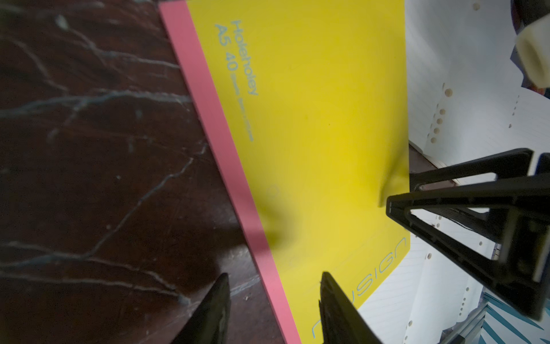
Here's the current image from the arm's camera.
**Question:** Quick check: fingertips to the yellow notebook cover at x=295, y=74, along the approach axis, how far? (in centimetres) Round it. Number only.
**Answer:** 5

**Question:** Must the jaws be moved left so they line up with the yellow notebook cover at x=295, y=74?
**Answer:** No.

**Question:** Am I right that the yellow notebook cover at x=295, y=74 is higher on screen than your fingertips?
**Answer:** Yes.

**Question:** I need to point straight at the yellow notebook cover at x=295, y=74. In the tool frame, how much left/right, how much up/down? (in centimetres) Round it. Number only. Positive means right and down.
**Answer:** [1, -8]

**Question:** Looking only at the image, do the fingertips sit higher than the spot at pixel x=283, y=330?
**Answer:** Yes.

